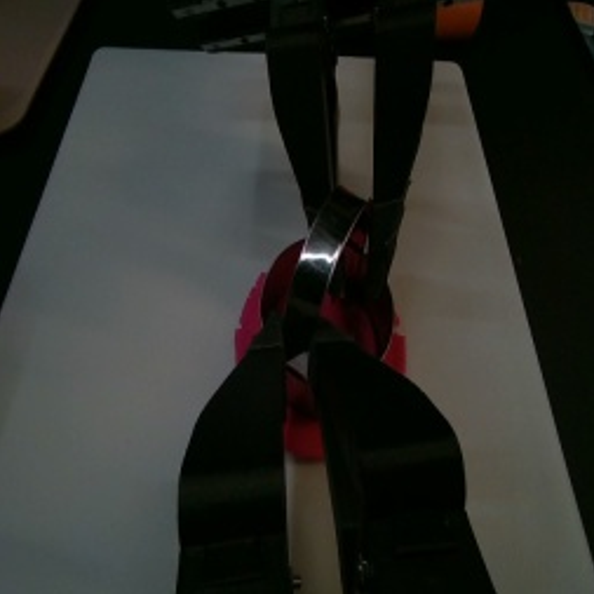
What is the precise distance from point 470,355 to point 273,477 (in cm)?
11.7

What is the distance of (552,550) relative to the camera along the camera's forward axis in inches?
5.38

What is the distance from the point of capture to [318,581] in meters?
0.129

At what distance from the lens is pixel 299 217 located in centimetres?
18.0

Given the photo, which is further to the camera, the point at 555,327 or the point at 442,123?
the point at 442,123

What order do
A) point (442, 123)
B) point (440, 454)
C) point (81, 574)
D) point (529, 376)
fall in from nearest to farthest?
point (440, 454) < point (81, 574) < point (529, 376) < point (442, 123)

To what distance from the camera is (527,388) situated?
0.508 ft

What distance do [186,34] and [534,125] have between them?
0.206 metres

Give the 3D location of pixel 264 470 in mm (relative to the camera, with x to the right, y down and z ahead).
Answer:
(-7, 26, 73)

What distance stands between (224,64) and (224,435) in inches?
7.00

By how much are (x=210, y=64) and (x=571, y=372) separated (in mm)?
218

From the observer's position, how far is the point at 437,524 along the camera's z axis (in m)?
0.071

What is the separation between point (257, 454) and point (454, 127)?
186mm

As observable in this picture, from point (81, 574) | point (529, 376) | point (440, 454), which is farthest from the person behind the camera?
point (529, 376)

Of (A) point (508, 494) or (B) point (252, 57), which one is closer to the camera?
(A) point (508, 494)

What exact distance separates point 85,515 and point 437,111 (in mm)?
223

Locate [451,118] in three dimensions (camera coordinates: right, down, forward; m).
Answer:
(0.088, -0.076, 0.206)

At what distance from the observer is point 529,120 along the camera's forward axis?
8.25 inches

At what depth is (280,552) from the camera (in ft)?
0.227

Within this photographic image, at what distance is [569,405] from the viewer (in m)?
0.157

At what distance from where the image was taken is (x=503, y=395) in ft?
0.502

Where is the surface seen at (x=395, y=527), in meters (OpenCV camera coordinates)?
(0.019, 0.034, 0.071)

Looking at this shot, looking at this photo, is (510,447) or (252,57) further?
(252,57)
